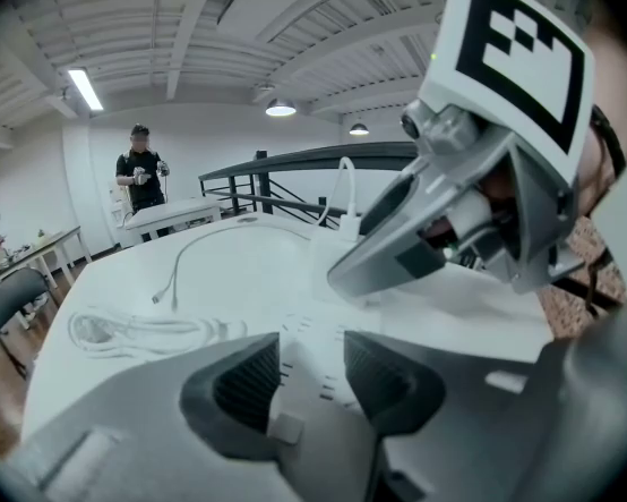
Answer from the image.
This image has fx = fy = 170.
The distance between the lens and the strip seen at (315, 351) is 12 cm.
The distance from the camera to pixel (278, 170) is 77 cm.
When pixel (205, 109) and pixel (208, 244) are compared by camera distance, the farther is pixel (205, 109).
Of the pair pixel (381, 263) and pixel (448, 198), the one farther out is pixel (381, 263).
